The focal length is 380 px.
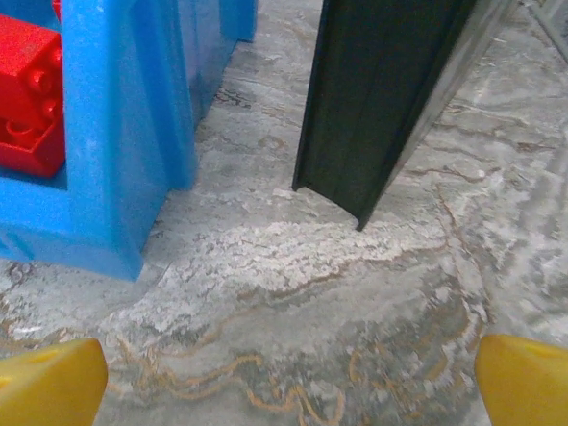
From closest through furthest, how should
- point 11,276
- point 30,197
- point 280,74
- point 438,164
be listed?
point 30,197
point 11,276
point 438,164
point 280,74

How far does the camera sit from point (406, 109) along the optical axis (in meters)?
0.131

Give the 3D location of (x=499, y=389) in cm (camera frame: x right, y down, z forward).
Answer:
(4.9, 4.0, 8.4)

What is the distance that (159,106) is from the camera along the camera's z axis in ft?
0.460

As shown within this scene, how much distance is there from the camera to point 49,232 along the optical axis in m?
0.114

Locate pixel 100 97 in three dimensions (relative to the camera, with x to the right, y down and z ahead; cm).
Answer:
(-4.7, -2.9, 9.6)

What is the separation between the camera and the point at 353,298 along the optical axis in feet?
0.551

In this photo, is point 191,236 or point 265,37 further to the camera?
point 265,37

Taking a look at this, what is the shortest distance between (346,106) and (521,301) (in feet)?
0.407

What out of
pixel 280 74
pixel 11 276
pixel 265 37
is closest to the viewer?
pixel 11 276

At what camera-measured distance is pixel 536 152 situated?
23.2 centimetres

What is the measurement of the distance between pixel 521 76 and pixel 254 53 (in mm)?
199

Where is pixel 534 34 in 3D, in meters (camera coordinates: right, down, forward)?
(0.213, -0.152, 0.313)

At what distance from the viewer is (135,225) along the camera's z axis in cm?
15.4

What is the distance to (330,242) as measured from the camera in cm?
18.3

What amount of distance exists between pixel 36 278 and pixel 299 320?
115mm

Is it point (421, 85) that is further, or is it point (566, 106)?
point (566, 106)

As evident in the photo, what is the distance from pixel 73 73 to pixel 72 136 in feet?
0.053

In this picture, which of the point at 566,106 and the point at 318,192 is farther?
the point at 566,106

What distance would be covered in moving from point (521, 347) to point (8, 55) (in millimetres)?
203

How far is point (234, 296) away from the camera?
6.46 inches

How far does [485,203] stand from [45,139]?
8.86 inches

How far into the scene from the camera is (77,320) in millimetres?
153
